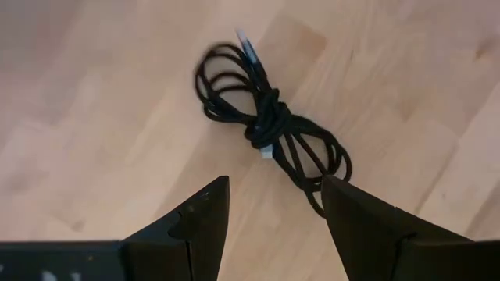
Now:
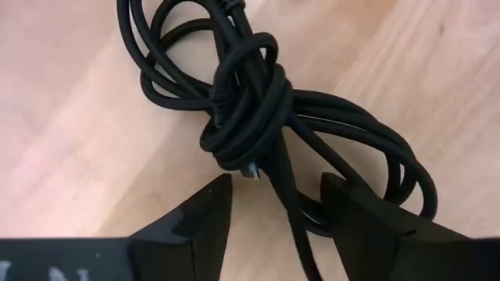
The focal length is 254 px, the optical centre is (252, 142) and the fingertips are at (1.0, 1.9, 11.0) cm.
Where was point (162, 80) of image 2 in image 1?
[214, 108]
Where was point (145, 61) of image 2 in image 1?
[206, 100]
